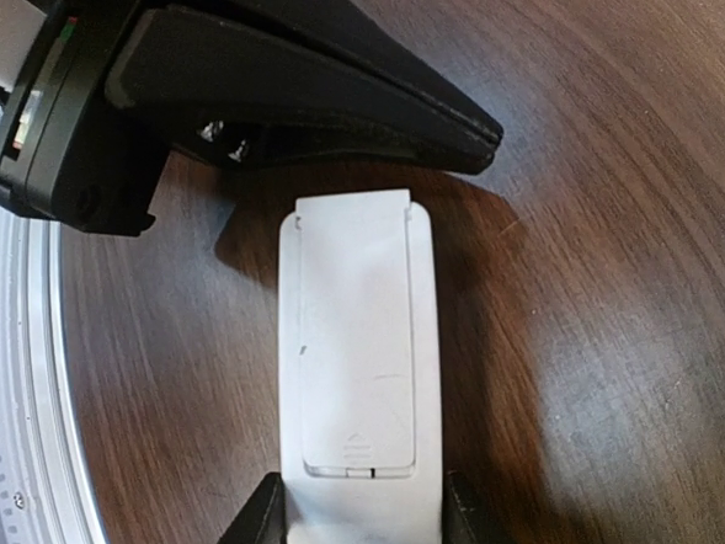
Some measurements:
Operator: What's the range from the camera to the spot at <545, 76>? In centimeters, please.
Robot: 11.1 cm
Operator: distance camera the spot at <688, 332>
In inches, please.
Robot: 3.2 in
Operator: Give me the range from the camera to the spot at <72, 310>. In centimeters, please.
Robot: 16.9 cm
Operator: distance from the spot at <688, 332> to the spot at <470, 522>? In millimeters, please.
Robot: 71 mm
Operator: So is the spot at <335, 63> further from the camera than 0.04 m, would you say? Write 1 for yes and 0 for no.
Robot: 1
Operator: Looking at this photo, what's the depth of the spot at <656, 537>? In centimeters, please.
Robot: 7.2 cm
